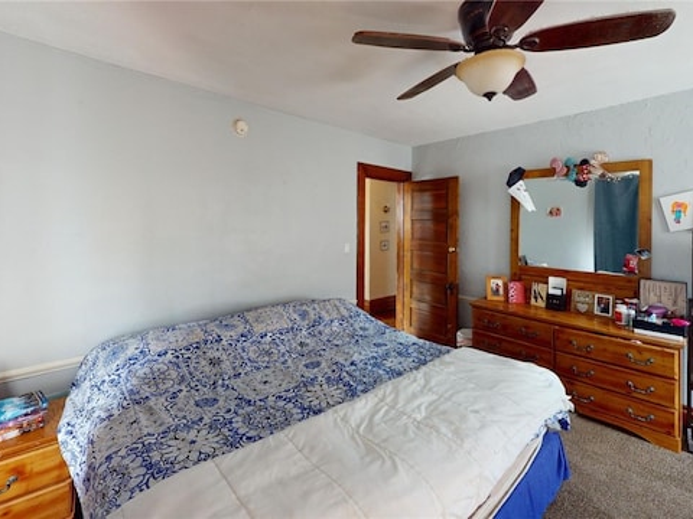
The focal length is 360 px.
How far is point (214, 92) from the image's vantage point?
2.60m

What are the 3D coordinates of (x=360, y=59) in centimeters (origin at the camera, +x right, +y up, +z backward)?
(8, 114, -204)

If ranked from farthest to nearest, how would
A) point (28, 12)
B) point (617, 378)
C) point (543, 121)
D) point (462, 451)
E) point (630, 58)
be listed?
point (543, 121), point (617, 378), point (630, 58), point (28, 12), point (462, 451)

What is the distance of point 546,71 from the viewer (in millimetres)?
2185

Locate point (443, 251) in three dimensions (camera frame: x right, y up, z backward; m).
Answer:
(1.05, 0.08, -3.85)

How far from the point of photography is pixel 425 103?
2740 mm

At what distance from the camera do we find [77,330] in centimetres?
211

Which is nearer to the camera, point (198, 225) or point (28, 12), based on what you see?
point (28, 12)

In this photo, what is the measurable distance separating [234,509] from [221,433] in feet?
1.57

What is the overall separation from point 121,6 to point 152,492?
6.37ft

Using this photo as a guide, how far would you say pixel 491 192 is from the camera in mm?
3585

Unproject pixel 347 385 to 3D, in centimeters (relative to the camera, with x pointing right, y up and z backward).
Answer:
(1, -65, -186)

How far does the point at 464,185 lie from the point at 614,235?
1.43 metres

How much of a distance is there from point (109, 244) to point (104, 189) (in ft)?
1.08

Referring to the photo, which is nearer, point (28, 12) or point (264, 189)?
point (28, 12)

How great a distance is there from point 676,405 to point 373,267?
13.9ft

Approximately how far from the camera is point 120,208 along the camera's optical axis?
224 cm

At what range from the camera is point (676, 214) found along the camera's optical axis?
8.36ft

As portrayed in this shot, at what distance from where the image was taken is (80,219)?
2.10m

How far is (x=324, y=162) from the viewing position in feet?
10.9

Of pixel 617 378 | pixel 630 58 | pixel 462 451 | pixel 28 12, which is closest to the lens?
pixel 462 451

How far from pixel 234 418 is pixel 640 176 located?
10.5ft
